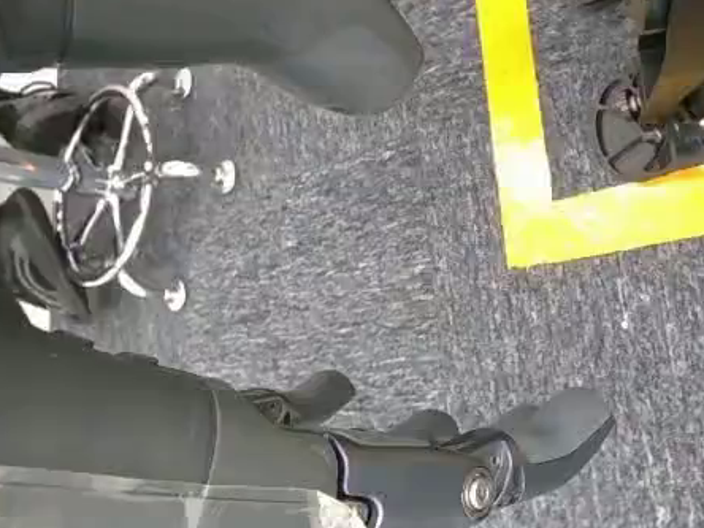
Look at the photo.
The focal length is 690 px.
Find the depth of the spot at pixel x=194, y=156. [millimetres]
1069 millimetres
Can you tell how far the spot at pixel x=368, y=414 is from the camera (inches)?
32.1 inches
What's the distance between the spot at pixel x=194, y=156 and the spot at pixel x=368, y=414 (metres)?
0.497 metres
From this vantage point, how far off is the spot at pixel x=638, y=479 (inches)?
23.6 inches
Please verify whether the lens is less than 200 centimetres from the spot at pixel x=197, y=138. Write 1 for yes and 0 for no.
1
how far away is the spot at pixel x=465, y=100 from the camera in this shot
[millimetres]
753 millimetres
